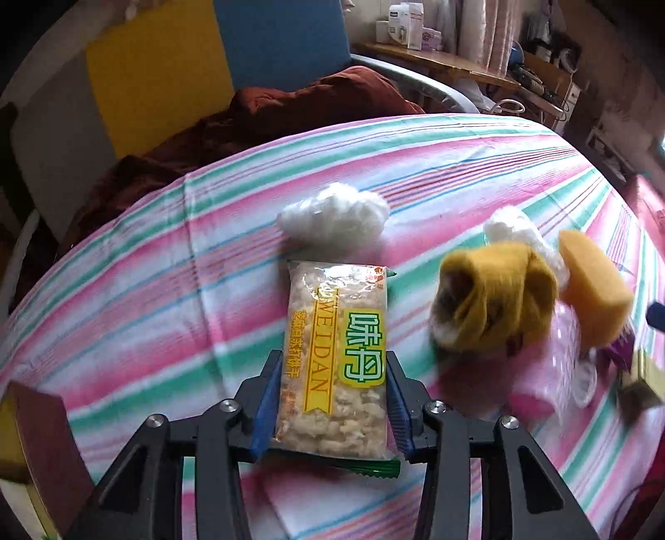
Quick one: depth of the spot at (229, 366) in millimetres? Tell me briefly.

Close to 125 millimeters.

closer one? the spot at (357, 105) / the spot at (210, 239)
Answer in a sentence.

The spot at (210, 239) is closer.

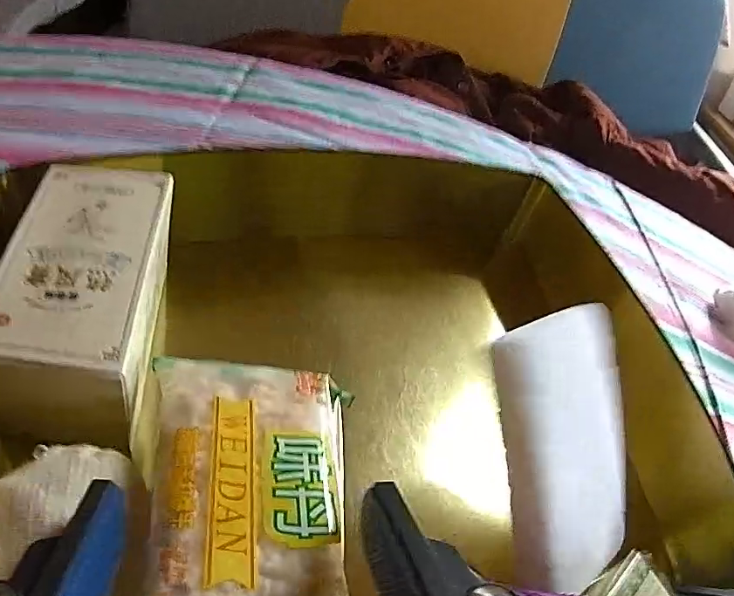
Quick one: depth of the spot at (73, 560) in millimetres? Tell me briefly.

Close to 72 millimeters.

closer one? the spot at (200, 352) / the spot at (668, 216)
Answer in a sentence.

The spot at (200, 352) is closer.

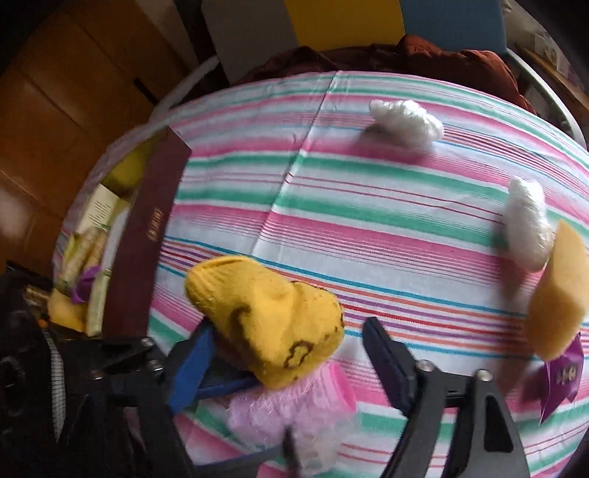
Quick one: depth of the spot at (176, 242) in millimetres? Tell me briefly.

Close to 204 millimeters.

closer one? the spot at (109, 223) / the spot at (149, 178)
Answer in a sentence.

The spot at (149, 178) is closer.

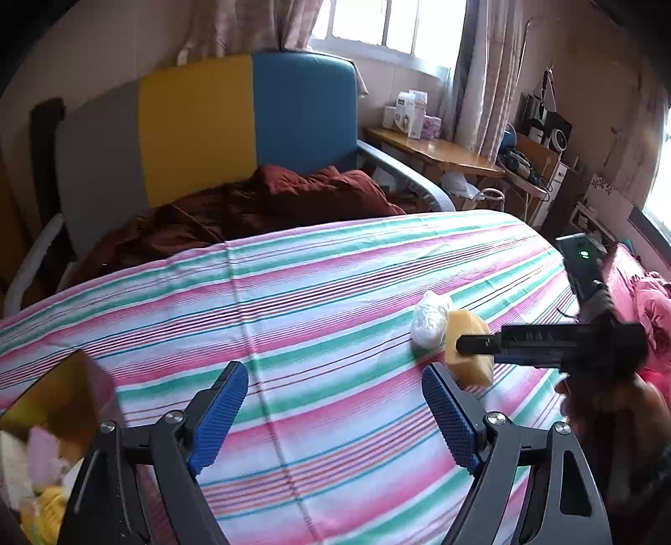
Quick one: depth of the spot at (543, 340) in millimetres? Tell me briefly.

Close to 132 millimeters.

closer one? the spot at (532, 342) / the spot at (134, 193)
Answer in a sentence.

The spot at (532, 342) is closer.

